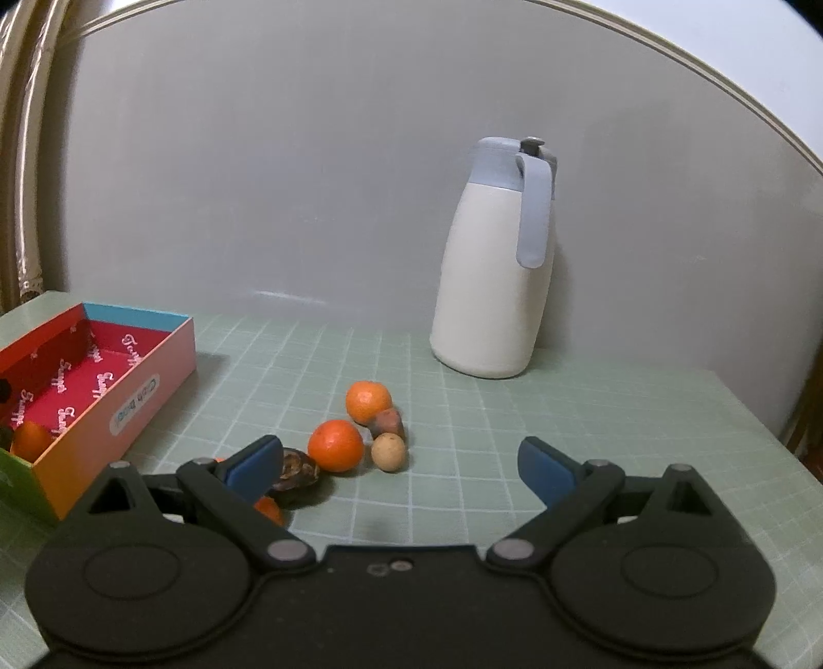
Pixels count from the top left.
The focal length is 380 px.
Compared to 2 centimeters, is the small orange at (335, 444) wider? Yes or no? yes
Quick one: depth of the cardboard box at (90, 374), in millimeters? That's 290 millimeters.
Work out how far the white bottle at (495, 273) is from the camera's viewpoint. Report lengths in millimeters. I'd say 372 millimeters.
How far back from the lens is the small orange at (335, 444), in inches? Close to 9.6 inches.
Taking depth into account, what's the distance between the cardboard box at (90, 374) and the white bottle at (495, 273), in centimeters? They're about 43.6 centimeters apart.
